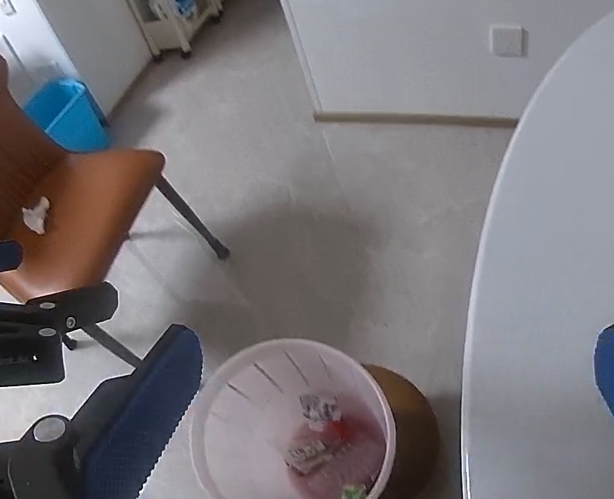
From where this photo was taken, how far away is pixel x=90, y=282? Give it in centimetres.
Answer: Approximately 89.6 centimetres.
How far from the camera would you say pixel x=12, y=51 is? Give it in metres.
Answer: Roughly 1.791 metres from the viewpoint.
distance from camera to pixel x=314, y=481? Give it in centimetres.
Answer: It's 70.9 centimetres away.
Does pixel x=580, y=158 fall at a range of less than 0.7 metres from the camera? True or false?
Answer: true
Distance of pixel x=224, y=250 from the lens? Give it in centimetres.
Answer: Somewhere near 138.3 centimetres.
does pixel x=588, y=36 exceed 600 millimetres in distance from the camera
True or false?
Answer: false
